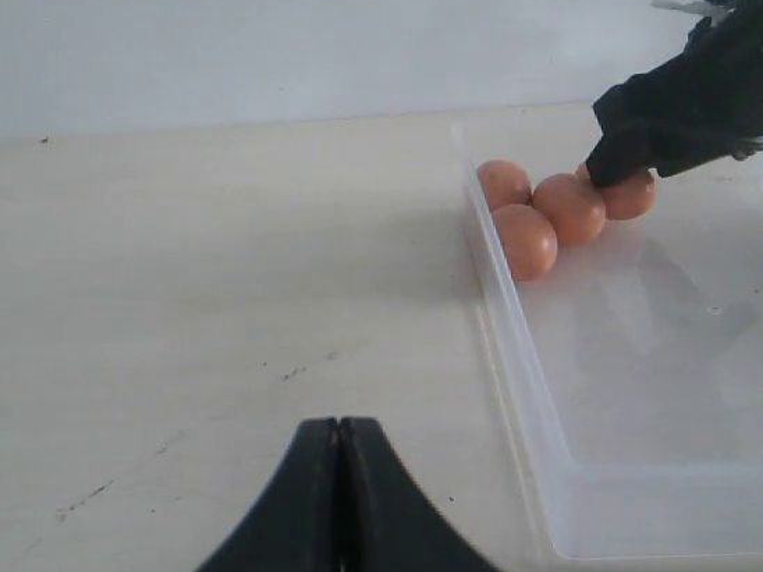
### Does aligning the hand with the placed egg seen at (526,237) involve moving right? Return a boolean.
True

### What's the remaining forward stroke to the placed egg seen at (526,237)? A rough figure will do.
29 cm.

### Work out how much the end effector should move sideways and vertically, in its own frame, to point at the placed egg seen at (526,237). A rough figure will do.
11 cm to the right, 4 cm down.

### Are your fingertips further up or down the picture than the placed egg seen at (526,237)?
Down.

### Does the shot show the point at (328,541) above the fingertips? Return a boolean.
False.

